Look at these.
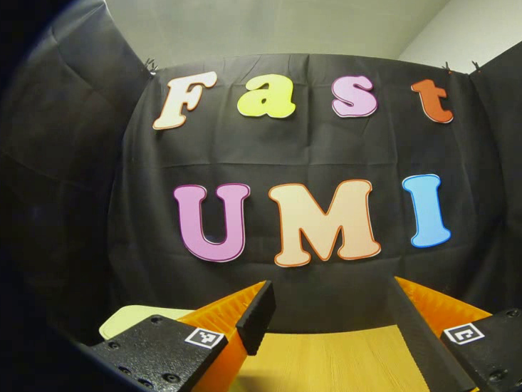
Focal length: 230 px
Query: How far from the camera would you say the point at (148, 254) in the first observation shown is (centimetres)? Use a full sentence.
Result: In camera coordinates, the point at (148, 254) in the first observation shown has a depth of 81.9 cm.
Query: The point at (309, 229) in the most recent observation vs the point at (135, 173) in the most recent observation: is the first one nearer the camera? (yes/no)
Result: Yes.
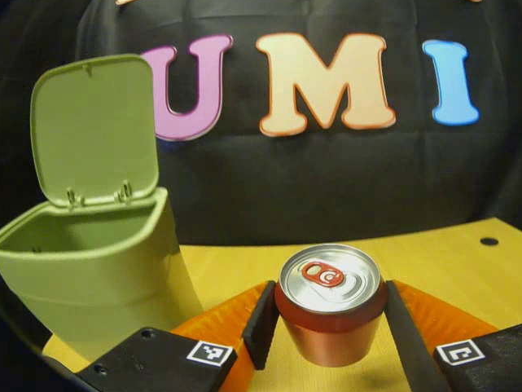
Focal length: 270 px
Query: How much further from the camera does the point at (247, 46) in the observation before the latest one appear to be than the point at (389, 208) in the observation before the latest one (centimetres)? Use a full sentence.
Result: The point at (247, 46) in the observation before the latest one is farther from the camera than the point at (389, 208) in the observation before the latest one by 112.0 cm.
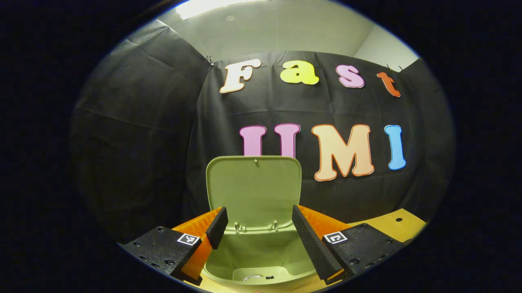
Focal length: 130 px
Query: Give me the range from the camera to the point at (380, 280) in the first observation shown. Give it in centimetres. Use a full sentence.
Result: The depth of the point at (380, 280) in the first observation shown is 61.3 cm.
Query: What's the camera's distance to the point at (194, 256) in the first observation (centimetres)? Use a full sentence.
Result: The depth at the point at (194, 256) in the first observation is 77.8 cm.
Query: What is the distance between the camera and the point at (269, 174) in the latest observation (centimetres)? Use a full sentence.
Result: Measured from the camera, the point at (269, 174) in the latest observation is 23.7 cm away.
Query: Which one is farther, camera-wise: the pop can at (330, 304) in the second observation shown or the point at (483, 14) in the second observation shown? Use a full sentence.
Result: Between the pop can at (330, 304) in the second observation shown and the point at (483, 14) in the second observation shown, the greater distance from the camera belongs to the point at (483, 14) in the second observation shown.
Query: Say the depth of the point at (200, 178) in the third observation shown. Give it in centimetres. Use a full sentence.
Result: The picture puts the point at (200, 178) in the third observation shown at a depth of 71.7 cm.
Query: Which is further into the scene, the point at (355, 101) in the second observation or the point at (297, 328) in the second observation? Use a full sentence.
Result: Between the point at (297, 328) in the second observation and the point at (355, 101) in the second observation, the one that lies farther from the camera is the point at (355, 101) in the second observation.
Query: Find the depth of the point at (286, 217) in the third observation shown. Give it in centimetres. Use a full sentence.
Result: Looking through the camera, the point at (286, 217) in the third observation shown is about 25.3 cm away.
